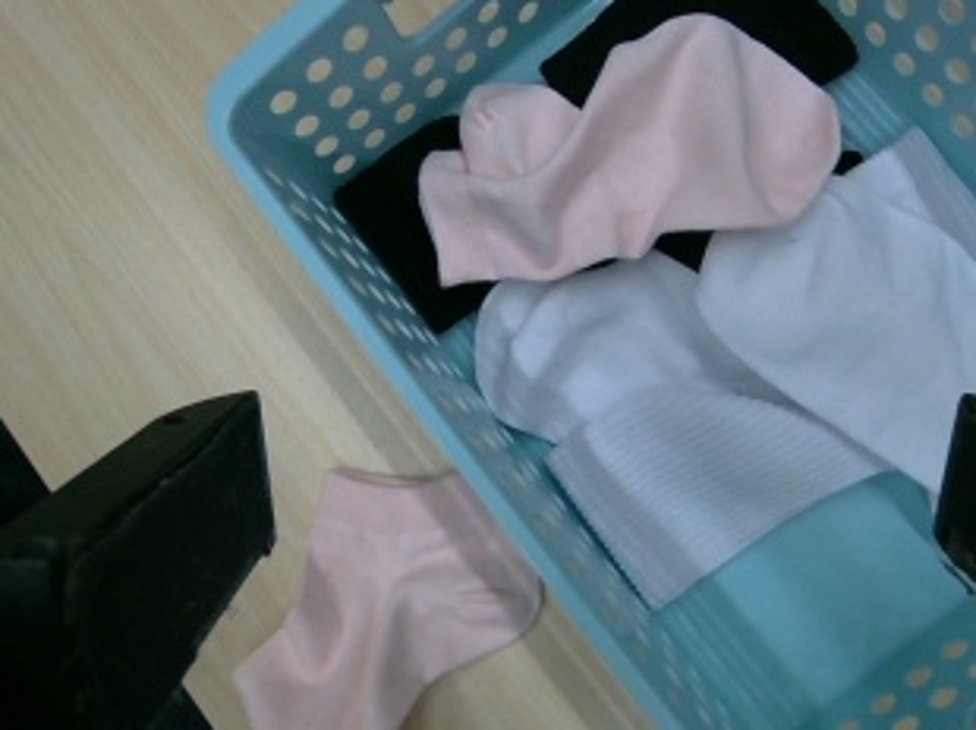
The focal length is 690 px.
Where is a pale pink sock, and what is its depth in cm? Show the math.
Pixel: (697, 146)
Endpoints: (422, 195), (826, 97)
Size in the image = sqrt((826 - 422)^2 + (195 - 97)^2) = 416 px
Real size ≈ 14.4 cm
Depth = focal length * real size / size in the image = 690 * 14.4 / 416 = 23.9 cm
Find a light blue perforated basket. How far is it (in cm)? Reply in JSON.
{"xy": [823, 649], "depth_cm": 24.9}
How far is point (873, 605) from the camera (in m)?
0.248
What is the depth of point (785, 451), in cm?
23.7
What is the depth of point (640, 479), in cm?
24.6
